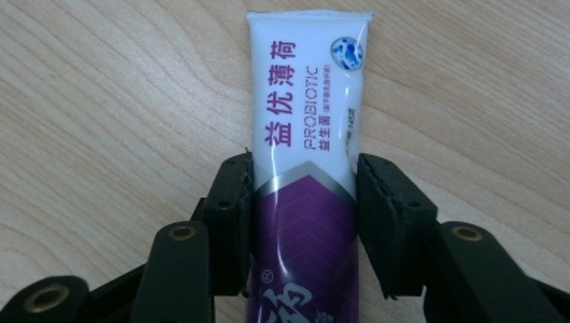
point <149, 40> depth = 12.2 cm
depth of point <389, 102> = 12.0 cm
point <389, 102>–point <108, 71> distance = 10.6 cm
lens-to-point <108, 71> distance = 12.0 cm
direct distance point <294, 174>–point <459, 151> = 6.9 cm
point <294, 174> observed depth = 8.6 cm
